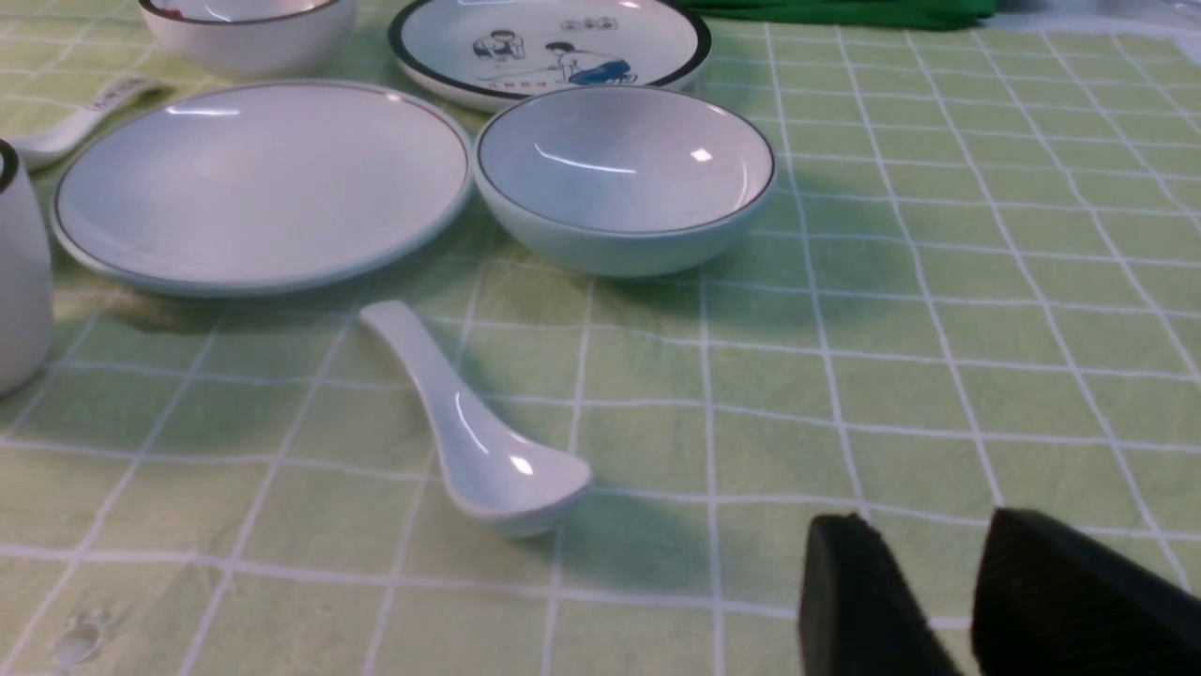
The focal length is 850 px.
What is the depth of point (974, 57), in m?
0.569
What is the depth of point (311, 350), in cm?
33.1
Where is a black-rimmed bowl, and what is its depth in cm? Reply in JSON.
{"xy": [250, 33], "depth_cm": 43.4}
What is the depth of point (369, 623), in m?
0.246
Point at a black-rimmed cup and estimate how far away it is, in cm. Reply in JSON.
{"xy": [19, 273], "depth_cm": 28.1}
